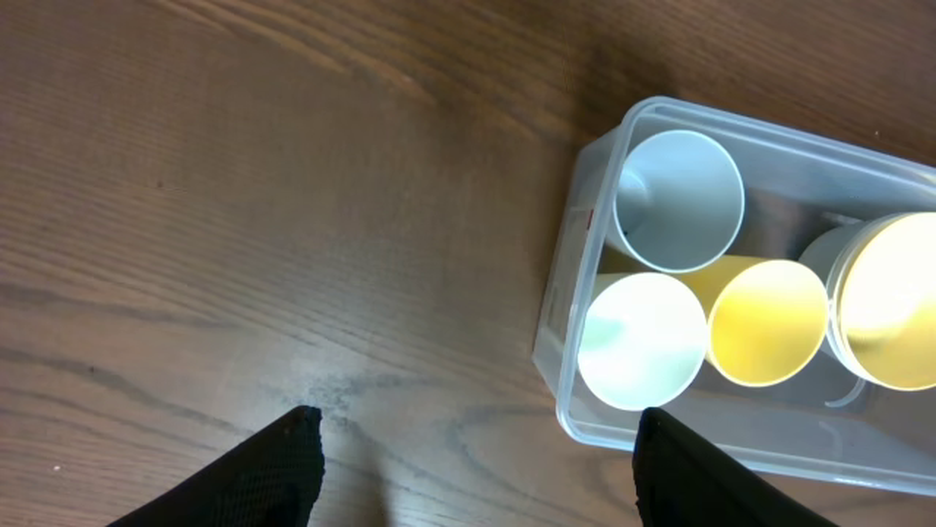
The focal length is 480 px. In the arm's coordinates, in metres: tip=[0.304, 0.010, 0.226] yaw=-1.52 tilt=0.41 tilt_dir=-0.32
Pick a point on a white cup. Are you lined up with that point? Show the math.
White cup: pixel (645, 334)
Spot straight below the gripper: (418, 286)
Gap right in the picture ≈ 0.122 m
Gap up in the picture ≈ -0.017 m
Picture right, in the arm's axes = (cos(yaw), sin(yaw)) = (cos(-1.52), sin(-1.52)) = (0.051, -0.999)
Picture up, in the arm's axes = (-sin(yaw), cos(yaw)) = (0.999, 0.051)
Move = gap right × picture right + gap up × picture up = 0.122 × (0.051, -0.999) + (-0.017) × (0.999, 0.051) = (-0.011, -0.123) m
New position = tip + move = (0.304, 0.010) + (-0.011, -0.123) = (0.293, -0.113) m
Length of the move = √((-0.011)² + (-0.123)²) = 0.123 m
Lined up (within 0.02 m)? 0.123 ≥ 0.02, so no
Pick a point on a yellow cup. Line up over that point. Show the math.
Yellow cup: pixel (762, 294)
Spot straight below the gripper: (418, 286)
Gap right in the picture ≈ 0.199 m
Gap up in the picture ≈ 0.003 m
Picture right, in the arm's axes = (cos(yaw), sin(yaw)) = (cos(-1.52), sin(-1.52)) = (0.051, -0.999)
Picture up, in the arm's axes = (-sin(yaw), cos(yaw)) = (0.999, 0.051)
Move = gap right × picture right + gap up × picture up = 0.199 × (0.051, -0.999) + 0.003 × (0.999, 0.051) = (0.013, -0.199) m
New position = tip + move = (0.304, 0.010) + (0.013, -0.199) = (0.317, -0.189) m
Length of the move = √(0.013² + (-0.199)²) = 0.199 m
Already lined up (within 0.02 m)? 0.199 ≥ 0.02, so no
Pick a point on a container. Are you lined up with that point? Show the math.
Container: pixel (824, 183)
Spot straight below the gripper: (418, 286)
Gap right in the picture ≈ 0.263 m
Gap up in the picture ≈ 0.073 m
Picture right, in the arm's axes = (cos(yaw), sin(yaw)) = (cos(-1.52), sin(-1.52)) = (0.051, -0.999)
Picture up, in the arm's axes = (-sin(yaw), cos(yaw)) = (0.999, 0.051)
Move = gap right × picture right + gap up × picture up = 0.263 × (0.051, -0.999) + 0.073 × (0.999, 0.051) = (0.086, -0.259) m
New position = tip + move = (0.304, 0.010) + (0.086, -0.259) = (0.390, -0.249) m
Length of the move = √(0.086² + (-0.259)²) = 0.273 m
Lined up (within 0.02 m)? 0.273 ≥ 0.02, so no
